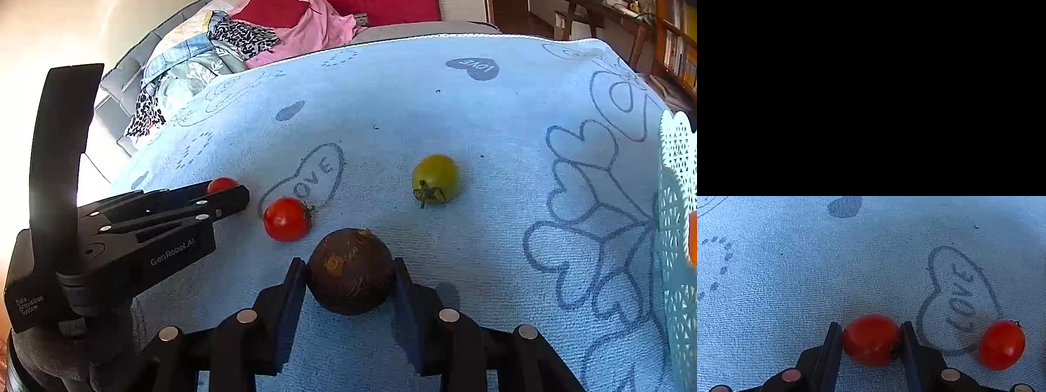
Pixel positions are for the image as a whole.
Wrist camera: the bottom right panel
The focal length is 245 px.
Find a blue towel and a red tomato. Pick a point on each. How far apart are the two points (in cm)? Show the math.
Blue towel: pixel (778, 259), depth ≈ 16.8 cm
Red tomato: pixel (871, 339), depth ≈ 10.7 cm
Offset in the image plane ≈ 7.7 cm
Depth offset = 16.8 - 10.7 = 6.1 cm
Straight-line distance = √(offset in the image plane² + depth offset²) = √(7.7² + 6.1²) = 9.8 cm
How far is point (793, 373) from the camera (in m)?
0.077
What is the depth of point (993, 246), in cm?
17.6
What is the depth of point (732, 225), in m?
0.194
